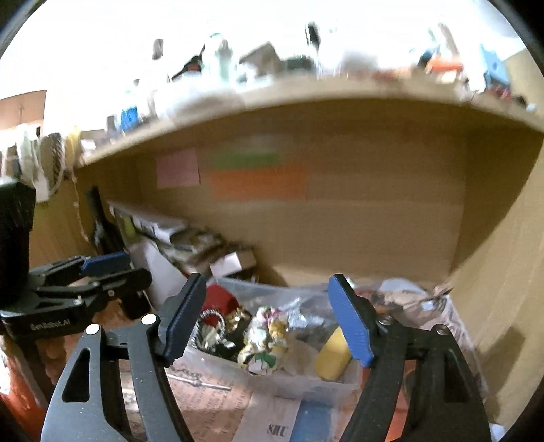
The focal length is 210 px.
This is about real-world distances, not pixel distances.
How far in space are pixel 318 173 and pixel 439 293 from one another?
343 millimetres

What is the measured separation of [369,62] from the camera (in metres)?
0.138

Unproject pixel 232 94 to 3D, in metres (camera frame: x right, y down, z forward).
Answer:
(-0.028, -0.107, 0.146)

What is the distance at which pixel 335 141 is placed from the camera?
320 millimetres

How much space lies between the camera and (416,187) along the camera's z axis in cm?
29.0

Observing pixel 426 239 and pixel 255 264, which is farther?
pixel 255 264

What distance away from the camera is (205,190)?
1.474 ft

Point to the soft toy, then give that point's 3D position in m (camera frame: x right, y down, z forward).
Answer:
(268, 340), at (0.002, 0.130, 0.213)

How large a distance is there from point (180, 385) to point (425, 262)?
0.473 metres

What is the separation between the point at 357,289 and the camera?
38.0 centimetres

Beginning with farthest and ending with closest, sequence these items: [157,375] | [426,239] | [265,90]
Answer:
[426,239]
[265,90]
[157,375]

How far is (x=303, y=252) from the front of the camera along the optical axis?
41.3cm

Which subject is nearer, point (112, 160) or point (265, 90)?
point (265, 90)

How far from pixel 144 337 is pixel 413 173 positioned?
1.282 feet

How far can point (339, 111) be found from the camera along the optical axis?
7.10 inches

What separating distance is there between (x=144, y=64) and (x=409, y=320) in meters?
0.885

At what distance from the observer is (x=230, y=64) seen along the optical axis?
0.241 meters

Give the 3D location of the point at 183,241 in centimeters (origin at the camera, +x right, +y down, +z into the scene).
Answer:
(-17.3, 3.4, 41.1)
